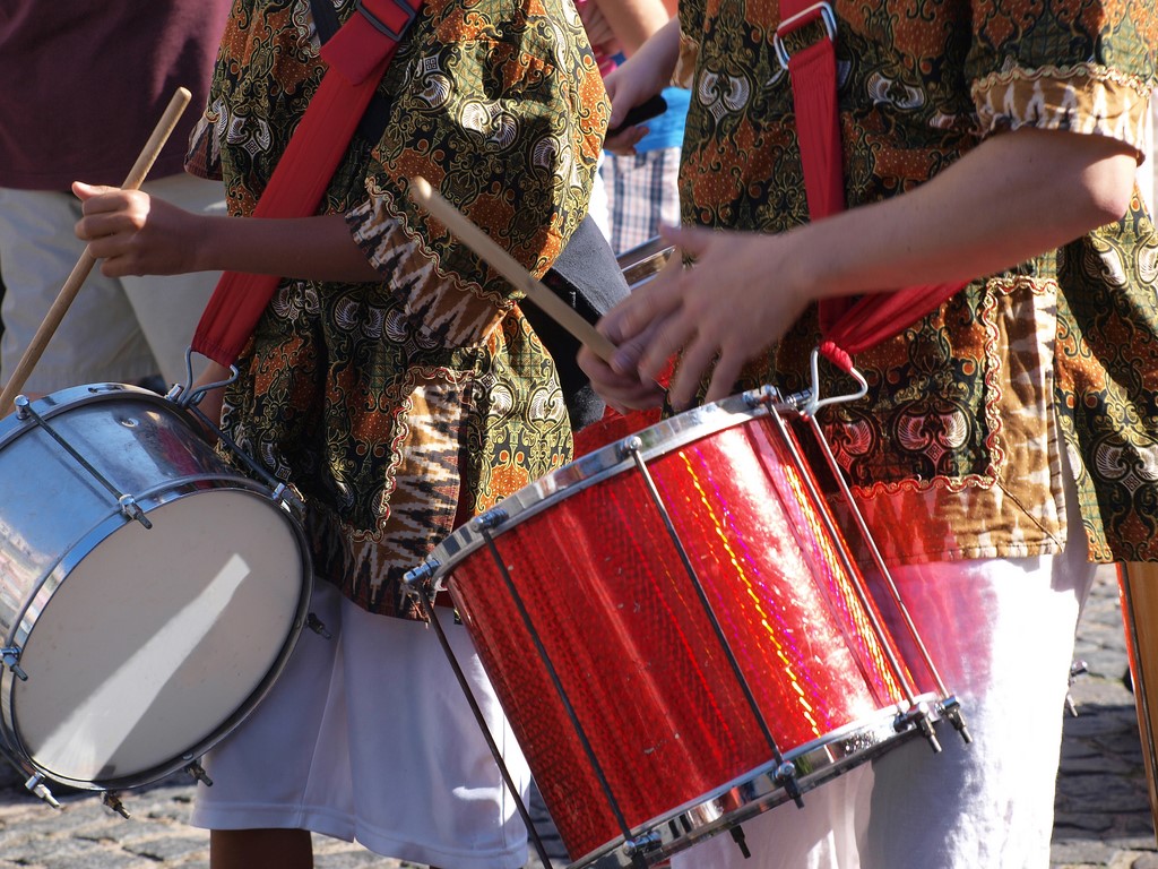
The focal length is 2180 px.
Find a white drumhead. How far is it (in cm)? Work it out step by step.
Location: (157, 635)
Opposite edges: (35, 760), (281, 513)
Span in the image = √((281 − 35)² + (760 − 513)²) = 349 px
Physical span ≈ 30.3 cm
Depth = focal length × physical span / span in the image = 2180 × 30.3 / 349 = 189.3 cm
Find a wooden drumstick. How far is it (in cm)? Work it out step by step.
Location: (510, 269)
Opposite edges: (411, 181), (610, 354)
Span in the image = √((610 − 411)² + (354 − 181)²) = 264 px
Physical span ≈ 19.2 cm
Depth = focal length × physical span / span in the image = 2180 × 19.2 / 264 = 158.5 cm
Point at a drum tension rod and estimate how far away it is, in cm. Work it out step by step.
Location: (717, 629)
Opposite edges: (627, 438), (801, 807)
Span in the image = √((801 − 627)² + (807 − 438)²) = 408 px
Physical span ≈ 26.9 cm
Depth = focal length × physical span / span in the image = 2180 × 26.9 / 408 = 143.7 cm
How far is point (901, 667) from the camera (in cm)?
148.1
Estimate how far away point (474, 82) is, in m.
1.893
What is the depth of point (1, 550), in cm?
180.7
